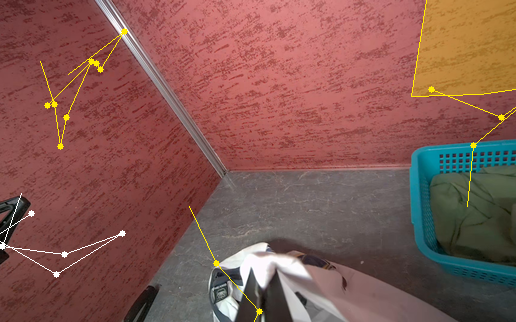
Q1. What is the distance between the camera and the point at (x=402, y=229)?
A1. 0.463 m

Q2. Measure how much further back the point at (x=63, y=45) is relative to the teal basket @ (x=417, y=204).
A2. 0.230 m

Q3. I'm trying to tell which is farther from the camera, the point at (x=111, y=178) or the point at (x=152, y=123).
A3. The point at (x=152, y=123)

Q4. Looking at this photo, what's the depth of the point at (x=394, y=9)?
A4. 0.387 m

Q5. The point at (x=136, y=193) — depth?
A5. 0.756 m

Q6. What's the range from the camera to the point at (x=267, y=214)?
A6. 0.694 m

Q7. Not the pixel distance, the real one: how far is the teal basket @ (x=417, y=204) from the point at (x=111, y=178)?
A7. 0.867 m

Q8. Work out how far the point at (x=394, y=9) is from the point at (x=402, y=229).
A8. 0.434 m

